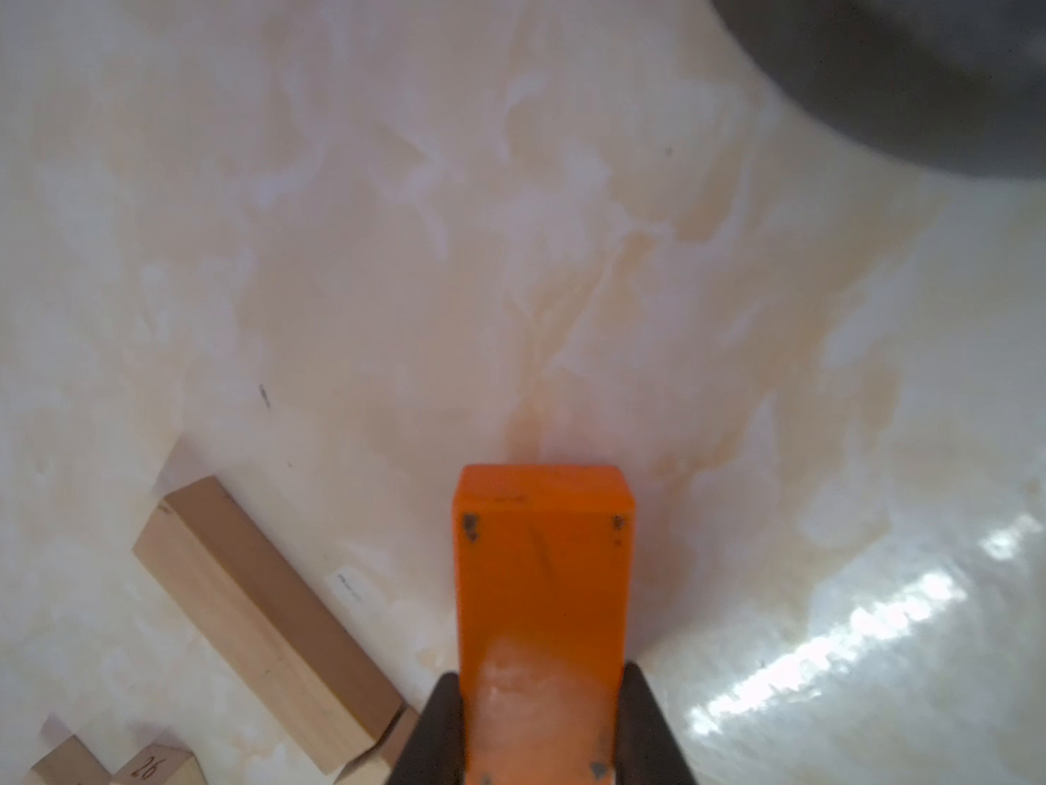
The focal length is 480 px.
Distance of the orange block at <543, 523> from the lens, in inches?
The orange block at <543, 523> sits about 2.8in away.
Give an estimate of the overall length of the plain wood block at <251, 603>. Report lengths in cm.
It comes to about 7.5cm.
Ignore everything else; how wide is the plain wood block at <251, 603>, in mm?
Looks like 28mm.
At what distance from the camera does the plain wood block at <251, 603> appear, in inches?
Roughly 4.5in.
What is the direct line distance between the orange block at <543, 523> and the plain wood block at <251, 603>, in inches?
Approximately 3.4in.
